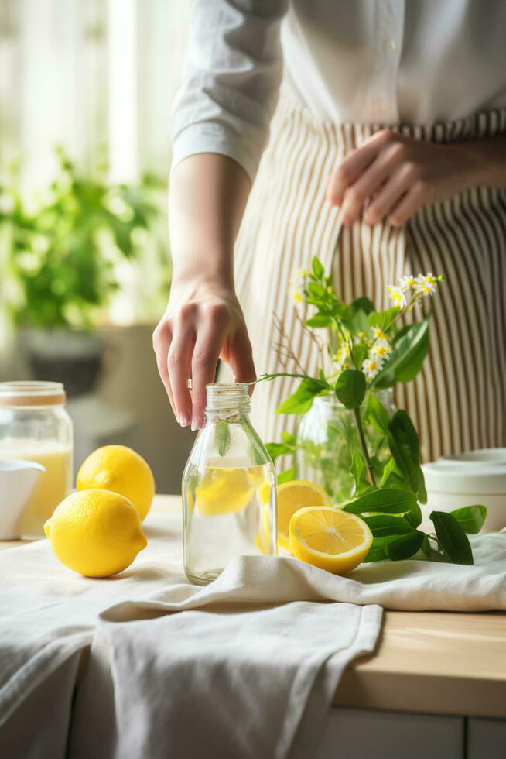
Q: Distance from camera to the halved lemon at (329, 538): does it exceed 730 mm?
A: yep
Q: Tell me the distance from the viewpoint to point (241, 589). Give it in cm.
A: Somewhere near 87.0 cm.
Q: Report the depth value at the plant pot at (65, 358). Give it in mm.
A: Looks like 2534 mm.
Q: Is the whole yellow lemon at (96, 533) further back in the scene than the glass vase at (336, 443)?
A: nope
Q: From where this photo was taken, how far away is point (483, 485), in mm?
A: Close to 1079 mm.
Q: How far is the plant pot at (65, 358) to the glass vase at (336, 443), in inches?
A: About 59.0 in, straight-line.
